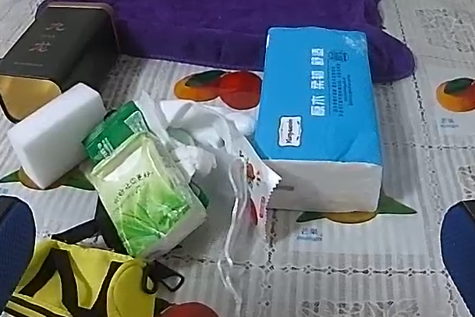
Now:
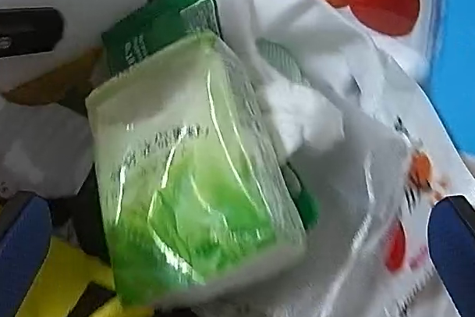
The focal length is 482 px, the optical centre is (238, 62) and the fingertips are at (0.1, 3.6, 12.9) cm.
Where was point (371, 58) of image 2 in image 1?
[225, 126]
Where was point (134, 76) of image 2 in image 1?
[110, 159]
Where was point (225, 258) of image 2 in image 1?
[172, 221]
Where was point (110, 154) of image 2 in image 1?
[110, 193]
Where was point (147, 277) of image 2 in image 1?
[140, 241]
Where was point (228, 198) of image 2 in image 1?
[167, 198]
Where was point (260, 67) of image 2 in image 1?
[170, 141]
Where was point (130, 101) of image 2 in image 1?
[112, 169]
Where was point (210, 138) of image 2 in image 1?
[154, 175]
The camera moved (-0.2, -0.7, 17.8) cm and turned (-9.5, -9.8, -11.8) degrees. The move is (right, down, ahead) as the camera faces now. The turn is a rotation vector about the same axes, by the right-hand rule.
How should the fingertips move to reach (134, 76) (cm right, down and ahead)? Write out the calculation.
Match in image 1: (110, 159)
Lens distortion: too large to triangulate
Depth ≈ 15.3 cm
Right of the camera = (x − centre x) × depth ÷ focal length = (134 − 238) × 15.3 ÷ 482 = -3.3 cm
Down from the camera = (y − centre y) × depth ÷ focal length = (76 − 62) × 15.3 ÷ 482 = 0.4 cm
Offset = (right, down, depth) − fingertips = (-3.3, 0.4, 15.3) − (0.1, 3.6, 12.9) = (-3.4, -3.2, 2.4) cm
Would closing now pinch that exact spot? no
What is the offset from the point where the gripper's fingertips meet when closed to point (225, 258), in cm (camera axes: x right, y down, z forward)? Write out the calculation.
Match in image 1: (172, 221)
Lens distortion: noticeable, but triangulation still works here
Without the rotation = (172, 221) rotated by (9.5, 9.8, 11.8) degrees = (234, 128)
Parallax in y = 128 − 258 = -130 px
Pixels from centre = 128 − 62 = 66 px
Depth = (focal length × move down − pixels from centre × move ahead) ÷ parallax = (482 × (-0.7) − 66 × 17.8) ÷ (-130) = (-337.4 − 1174.8) ÷ (-130) = -1512.2 ÷ (-130) = 11.6 cm
Right of the camera ≈ -0.3 cm
Down from the camera ≈ 5.0 cm
Offset = (right, down, depth) − fingertips = (-0.3, 5.0, 11.6) − (0.1, 3.6, 12.9) = (-0.4, 1.4, -1.3) cm
Would closing now pinch that exact spot? yes
